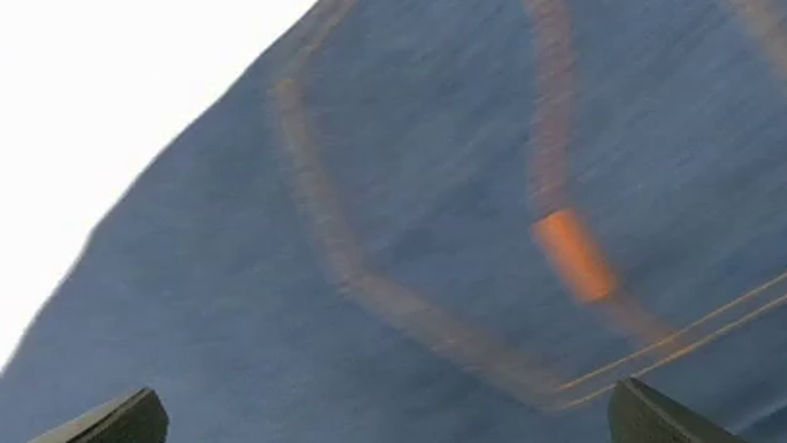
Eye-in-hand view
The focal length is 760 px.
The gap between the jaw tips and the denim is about 13.2 centimetres.
